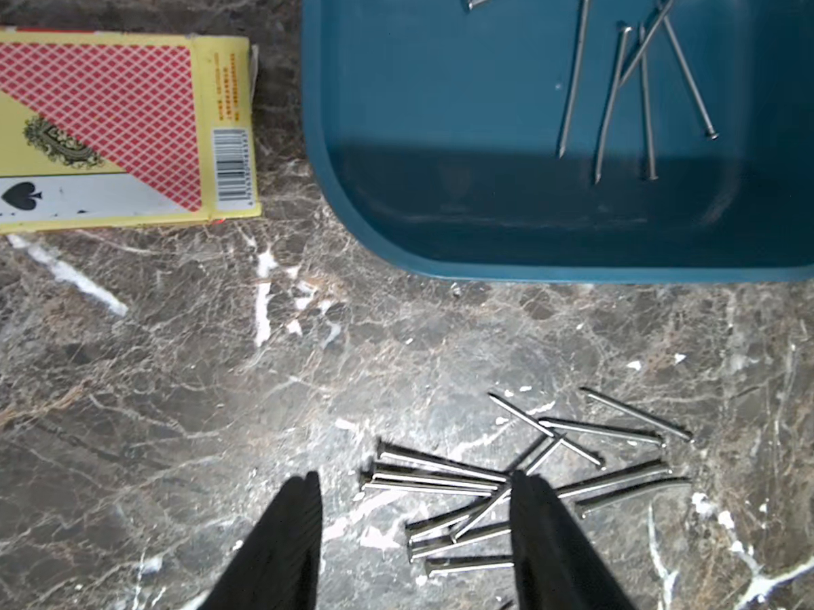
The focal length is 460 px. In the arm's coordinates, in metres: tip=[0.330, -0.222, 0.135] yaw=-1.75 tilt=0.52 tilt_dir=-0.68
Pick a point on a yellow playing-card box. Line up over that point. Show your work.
Yellow playing-card box: pixel (81, 125)
Where the gripper would land: (350, 352)
Offset right in the image ≈ -0.097 m
Offset up in the image ≈ 0.087 m
Image right, in the arm's axes = (cos(yaw), sin(yaw)) = (cos(-1.75), sin(-1.75)) = (-0.178, -0.984)
Image up, in the arm's axes = (-sin(yaw), cos(yaw)) = (0.984, -0.178)
Move = offset right × image right + offset up × image up = -0.097 × (-0.178, -0.984) + 0.087 × (0.984, -0.178) = (0.103, 0.080) m
Goal = tip + move = (0.330, -0.222) + (0.103, 0.080) = (0.433, -0.142) m
Length of the move = √(0.103² + 0.080²) = 0.130 m
Lined up already (within 0.02 m)? 0.130 ≥ 0.02, so no
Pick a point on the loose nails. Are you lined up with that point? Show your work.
Loose nails: pixel (440, 462)
Where the gripper would land: (350, 352)
Offset right in the image ≈ 0.043 m
Offset up in the image ≈ -0.052 m
Image right, in the arm's axes = (cos(yaw), sin(yaw)) = (cos(-1.75), sin(-1.75)) = (-0.178, -0.984)
Image up, in the arm's axes = (-sin(yaw), cos(yaw)) = (0.984, -0.178)
Move = offset right × image right + offset up × image up = 0.043 × (-0.178, -0.984) + (-0.052) × (0.984, -0.178) = (-0.059, -0.033) m
Goal = tip + move = (0.330, -0.222) + (-0.059, -0.033) = (0.271, -0.255) m
Length of the move = √((-0.059)² + (-0.033)²) = 0.068 m
Lined up (within 0.02 m)? 0.068 ≥ 0.02, so no
